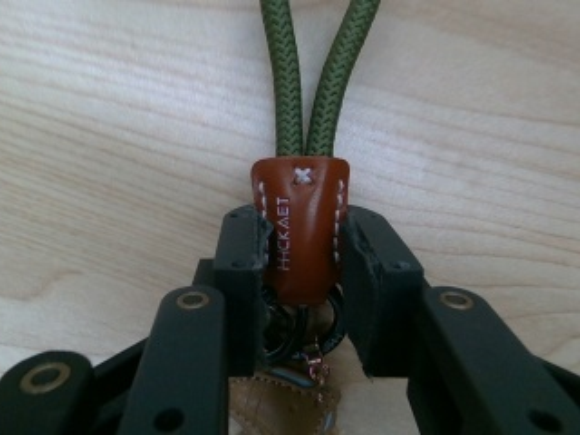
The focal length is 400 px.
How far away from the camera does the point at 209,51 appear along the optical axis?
0.112 meters

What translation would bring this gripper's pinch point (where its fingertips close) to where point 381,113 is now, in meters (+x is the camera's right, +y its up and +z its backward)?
(0.024, 0.037, -0.003)

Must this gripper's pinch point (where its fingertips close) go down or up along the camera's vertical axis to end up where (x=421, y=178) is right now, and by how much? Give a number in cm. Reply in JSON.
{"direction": "up", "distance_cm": 1.8}

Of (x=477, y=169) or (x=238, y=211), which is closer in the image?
(x=238, y=211)

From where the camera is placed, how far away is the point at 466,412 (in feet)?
0.176

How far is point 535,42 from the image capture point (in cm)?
11.8

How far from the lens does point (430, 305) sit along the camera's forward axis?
0.069 m

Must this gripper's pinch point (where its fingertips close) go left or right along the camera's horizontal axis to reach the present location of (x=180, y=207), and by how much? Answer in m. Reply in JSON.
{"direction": "left", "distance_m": 0.035}

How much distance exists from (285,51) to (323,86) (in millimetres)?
11

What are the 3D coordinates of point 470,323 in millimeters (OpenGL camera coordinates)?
(29, -17, -65)

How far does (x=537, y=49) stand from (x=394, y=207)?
6.2 cm

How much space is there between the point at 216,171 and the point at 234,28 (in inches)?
1.62

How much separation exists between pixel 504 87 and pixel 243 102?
0.251 ft

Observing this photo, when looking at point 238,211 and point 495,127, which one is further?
point 495,127

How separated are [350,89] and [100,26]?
0.074 m

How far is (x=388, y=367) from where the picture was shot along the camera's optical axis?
0.259 ft

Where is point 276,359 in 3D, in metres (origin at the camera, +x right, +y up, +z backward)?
(-0.003, -0.032, -0.089)

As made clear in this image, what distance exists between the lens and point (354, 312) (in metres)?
0.084

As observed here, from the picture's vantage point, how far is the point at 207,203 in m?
0.114

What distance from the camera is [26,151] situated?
11.0 cm

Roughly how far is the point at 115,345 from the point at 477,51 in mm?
138

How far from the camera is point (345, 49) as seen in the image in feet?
0.280

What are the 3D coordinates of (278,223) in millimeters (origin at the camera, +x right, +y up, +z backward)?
(-3, -1, -87)

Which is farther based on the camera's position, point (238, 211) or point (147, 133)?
point (147, 133)

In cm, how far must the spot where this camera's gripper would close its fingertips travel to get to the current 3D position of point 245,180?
2.4
